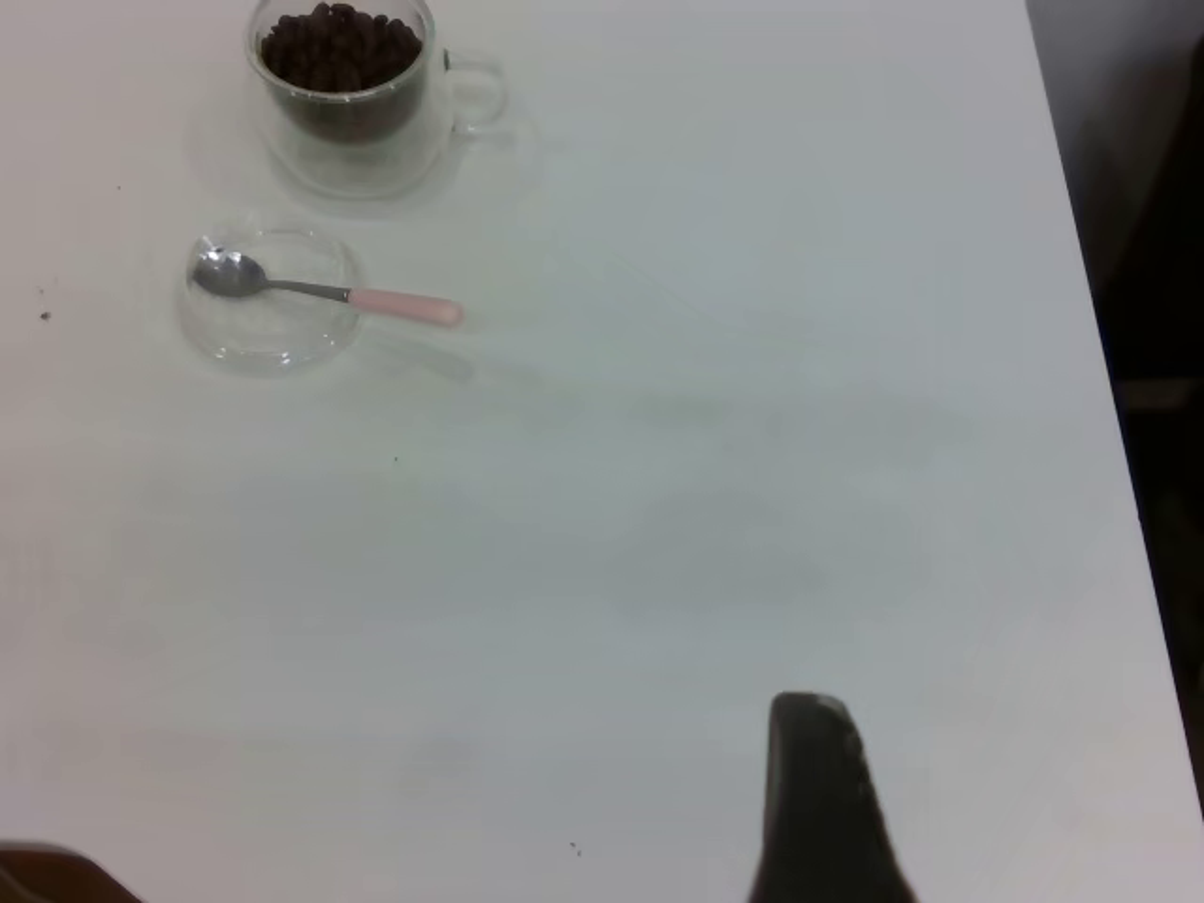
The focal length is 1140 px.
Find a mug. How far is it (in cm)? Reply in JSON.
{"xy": [369, 142], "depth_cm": 57.2}
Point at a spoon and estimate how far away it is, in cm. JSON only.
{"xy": [228, 273], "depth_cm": 56.3}
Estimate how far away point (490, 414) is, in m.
0.535
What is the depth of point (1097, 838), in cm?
45.6
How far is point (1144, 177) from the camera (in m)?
0.892
